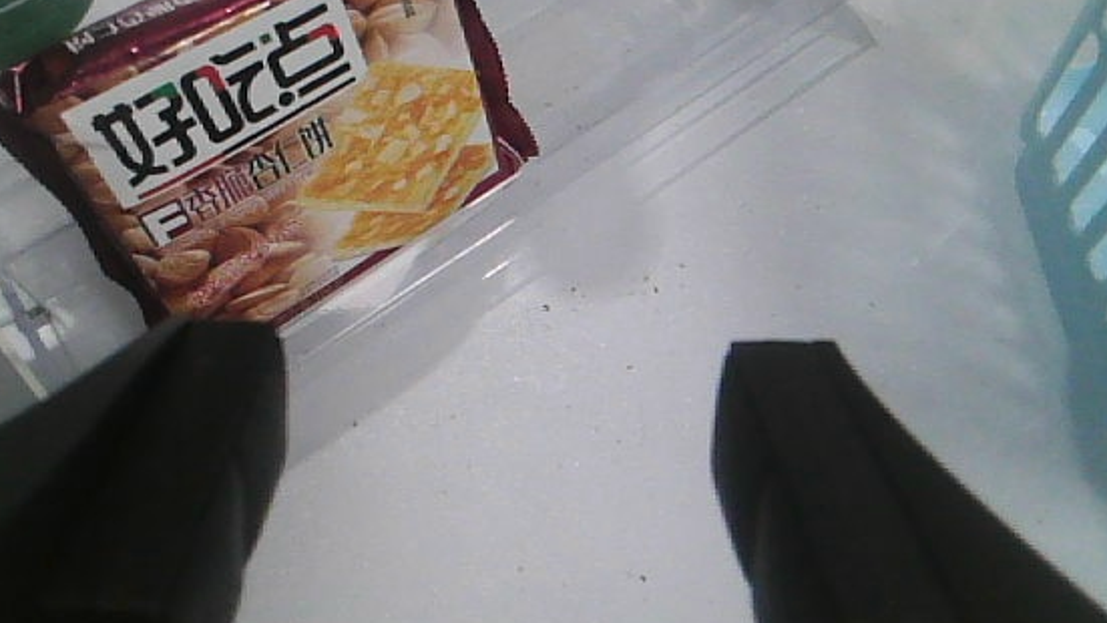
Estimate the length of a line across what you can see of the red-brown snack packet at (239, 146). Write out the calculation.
Real span: about 13.6 cm
Edges: (82, 226), (484, 23)
Span in the image = sqrt((484 - 82)^2 + (226 - 23)^2) = 450 px
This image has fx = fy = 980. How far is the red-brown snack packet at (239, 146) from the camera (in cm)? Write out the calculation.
Distance = focal length * real span / span in the image = 980 * 13.6 / 450 = 29.6 cm
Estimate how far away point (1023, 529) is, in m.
0.319
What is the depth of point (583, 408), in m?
0.338
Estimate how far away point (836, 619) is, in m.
0.073
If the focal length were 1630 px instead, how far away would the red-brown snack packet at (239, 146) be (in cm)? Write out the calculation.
Distance = focal length * real span / span in the image = 1630 * 13.6 / 450 = 49.3 cm
